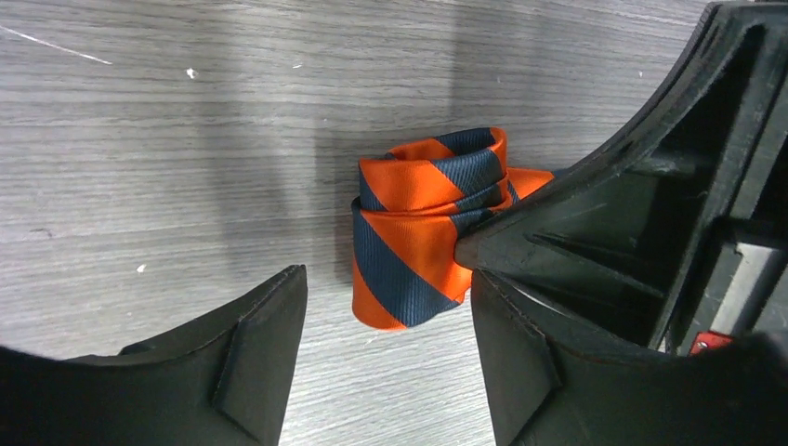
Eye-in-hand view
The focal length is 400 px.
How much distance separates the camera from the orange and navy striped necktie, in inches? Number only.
5.7
